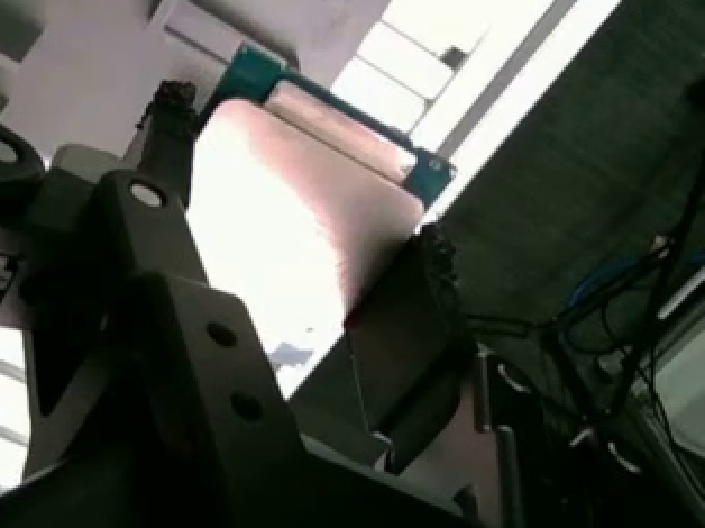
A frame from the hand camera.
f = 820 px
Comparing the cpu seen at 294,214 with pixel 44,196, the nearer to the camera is pixel 44,196.
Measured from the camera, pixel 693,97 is 50.5 inches away.
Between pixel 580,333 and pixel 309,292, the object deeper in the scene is pixel 580,333.
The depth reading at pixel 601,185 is 52.9 inches.
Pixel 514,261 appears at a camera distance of 54.9 inches.
